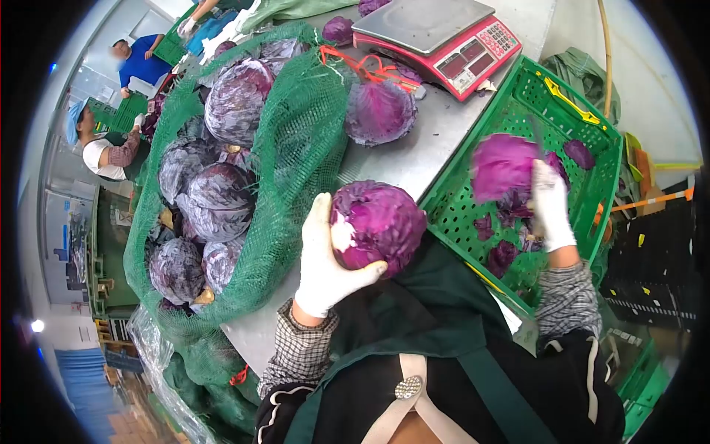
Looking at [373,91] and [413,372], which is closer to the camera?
[413,372]

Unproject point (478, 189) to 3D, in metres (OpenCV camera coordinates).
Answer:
(0.184, -0.054, 0.324)

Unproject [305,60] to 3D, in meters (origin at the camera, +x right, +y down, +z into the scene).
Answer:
(-0.084, -0.234, 0.256)

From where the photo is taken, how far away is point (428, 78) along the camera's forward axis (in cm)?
39.3

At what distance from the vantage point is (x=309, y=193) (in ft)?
1.146

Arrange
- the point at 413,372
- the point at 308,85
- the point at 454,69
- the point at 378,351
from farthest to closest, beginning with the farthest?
the point at 454,69, the point at 308,85, the point at 378,351, the point at 413,372

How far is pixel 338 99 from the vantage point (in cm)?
29.5

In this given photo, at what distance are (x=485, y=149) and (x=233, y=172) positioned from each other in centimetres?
38.5

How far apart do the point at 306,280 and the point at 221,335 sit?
522mm

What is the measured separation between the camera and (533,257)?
1.679ft

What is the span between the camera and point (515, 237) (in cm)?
53.0

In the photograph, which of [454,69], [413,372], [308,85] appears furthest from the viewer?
[454,69]

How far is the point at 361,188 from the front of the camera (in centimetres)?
29.9

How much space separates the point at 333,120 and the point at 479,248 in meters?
0.495

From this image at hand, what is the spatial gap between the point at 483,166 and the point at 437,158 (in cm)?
9.3

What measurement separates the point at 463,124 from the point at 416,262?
0.291m

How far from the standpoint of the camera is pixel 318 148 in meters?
0.312

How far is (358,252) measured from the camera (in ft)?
0.905

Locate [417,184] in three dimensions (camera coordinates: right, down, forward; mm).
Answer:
(97, -71, 394)

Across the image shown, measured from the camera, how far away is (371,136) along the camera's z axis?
0.408 metres

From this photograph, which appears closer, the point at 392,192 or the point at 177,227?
the point at 392,192

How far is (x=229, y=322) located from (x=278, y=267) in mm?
310

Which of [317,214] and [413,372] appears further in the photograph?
[317,214]
